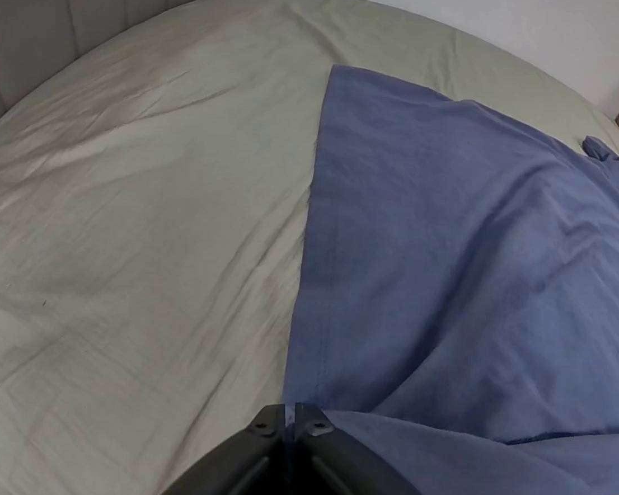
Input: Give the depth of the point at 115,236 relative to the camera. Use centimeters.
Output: 17.8 centimeters
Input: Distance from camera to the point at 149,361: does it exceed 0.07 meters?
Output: yes
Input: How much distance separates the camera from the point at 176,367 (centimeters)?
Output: 13.8 centimeters
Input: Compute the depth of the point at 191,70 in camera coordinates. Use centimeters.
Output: 32.4 centimeters
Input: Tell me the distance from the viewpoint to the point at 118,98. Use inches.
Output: 11.0 inches
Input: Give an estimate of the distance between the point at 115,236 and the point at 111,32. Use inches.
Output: 20.2 inches
